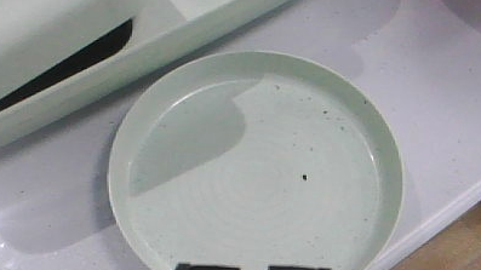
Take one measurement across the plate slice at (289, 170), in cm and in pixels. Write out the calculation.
True size ≈ 18.4 cm
Opposite edges: (109, 184), (399, 163)
Apparent size = √((399 − 109)² + (184 − 163)²) = 291 px
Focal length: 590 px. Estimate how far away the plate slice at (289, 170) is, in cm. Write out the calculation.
Depth = focal length × true size ÷ apparent size = 590 × 18.4 ÷ 291 = 37.3 cm
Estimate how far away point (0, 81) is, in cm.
31.9
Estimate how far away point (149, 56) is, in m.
0.378
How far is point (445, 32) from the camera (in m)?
0.460
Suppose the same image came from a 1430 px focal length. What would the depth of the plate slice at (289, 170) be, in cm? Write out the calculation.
Depth = focal length × true size ÷ apparent size = 1430 × 18.4 ÷ 291 = 90.4 cm
